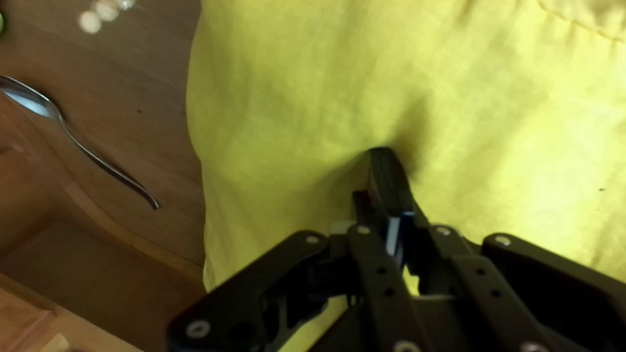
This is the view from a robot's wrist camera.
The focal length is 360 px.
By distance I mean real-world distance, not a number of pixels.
- Between the spot at (430, 271) and the spot at (94, 207), how far is it?
- The real-world distance between the spot at (94, 207) and the spot at (430, 271) is approximately 518 mm.
- Can you see whether the spot at (430, 271) or the spot at (574, 254) is farther from the camera?
- Of the spot at (430, 271) and the spot at (574, 254), the more distant from the viewpoint is the spot at (574, 254).
- what's the real distance the spot at (460, 178) to the spot at (574, 254)
- The spot at (574, 254) lies at a distance from the spot at (460, 178) of about 90 mm.
- Give me the depth of the spot at (358, 233).
- By my estimate, the spot at (358, 233) is 126 mm from the camera.
- which one is more distant the spot at (336, 252) or the spot at (176, 120)
- Of the pair the spot at (336, 252) and the spot at (176, 120), the one farther out is the spot at (176, 120).
- please estimate depth for the spot at (94, 207)
- The camera sees the spot at (94, 207) at a depth of 506 mm.
- Tell me how far it is between the spot at (176, 120) and the spot at (336, 252).
- The spot at (176, 120) and the spot at (336, 252) are 276 mm apart.
- Distance of the spot at (460, 178) from the lens?
- The spot at (460, 178) has a depth from the camera of 161 mm.
